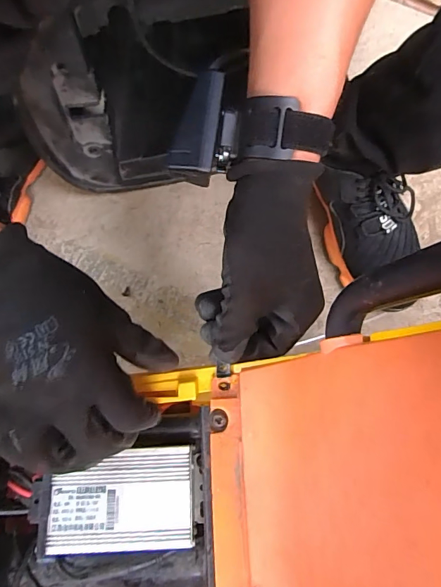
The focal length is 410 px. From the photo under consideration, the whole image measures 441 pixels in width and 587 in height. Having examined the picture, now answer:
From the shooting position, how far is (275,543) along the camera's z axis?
0.781 ft

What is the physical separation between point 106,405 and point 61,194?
0.380 m

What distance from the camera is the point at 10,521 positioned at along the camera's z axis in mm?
309

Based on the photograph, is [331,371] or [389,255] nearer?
[331,371]

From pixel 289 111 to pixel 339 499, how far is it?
205mm

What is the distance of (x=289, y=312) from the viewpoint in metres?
0.276

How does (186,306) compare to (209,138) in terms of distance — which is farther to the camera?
(186,306)

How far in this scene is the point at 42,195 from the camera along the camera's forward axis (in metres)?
0.535

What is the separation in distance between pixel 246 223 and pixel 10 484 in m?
0.260

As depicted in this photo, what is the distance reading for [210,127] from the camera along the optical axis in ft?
0.866

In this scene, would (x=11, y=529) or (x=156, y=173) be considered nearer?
(x=11, y=529)

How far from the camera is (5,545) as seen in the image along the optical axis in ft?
1.002

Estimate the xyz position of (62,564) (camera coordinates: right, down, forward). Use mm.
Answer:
(-115, 198, 298)

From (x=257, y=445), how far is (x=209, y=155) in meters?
0.189

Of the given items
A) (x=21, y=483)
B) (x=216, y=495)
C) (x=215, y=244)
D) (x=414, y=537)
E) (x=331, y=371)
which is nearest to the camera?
(x=414, y=537)

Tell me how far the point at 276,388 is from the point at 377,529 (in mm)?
117

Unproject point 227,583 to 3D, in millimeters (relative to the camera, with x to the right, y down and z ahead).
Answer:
(4, 181, 255)

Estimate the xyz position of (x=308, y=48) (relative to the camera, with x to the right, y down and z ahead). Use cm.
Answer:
(4.9, -13.6, 22.7)

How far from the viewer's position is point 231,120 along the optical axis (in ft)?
0.862

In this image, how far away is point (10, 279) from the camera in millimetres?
236

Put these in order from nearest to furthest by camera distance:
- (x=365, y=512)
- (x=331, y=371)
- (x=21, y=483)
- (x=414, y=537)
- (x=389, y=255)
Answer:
(x=414, y=537) < (x=365, y=512) < (x=331, y=371) < (x=21, y=483) < (x=389, y=255)

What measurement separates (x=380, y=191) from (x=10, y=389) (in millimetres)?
394

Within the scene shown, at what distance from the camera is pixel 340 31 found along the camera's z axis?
0.224 metres
